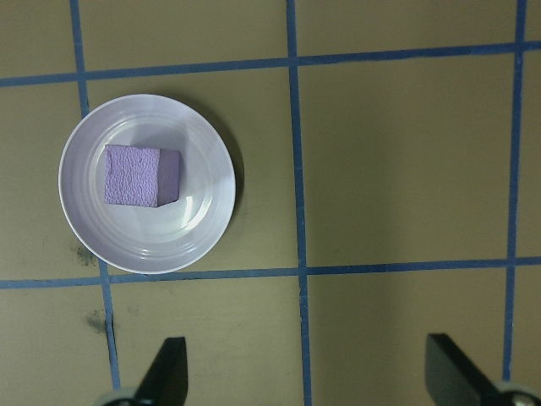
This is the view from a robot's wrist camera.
**For a two-finger grasp, how wide is the purple block?**
3.0 inches

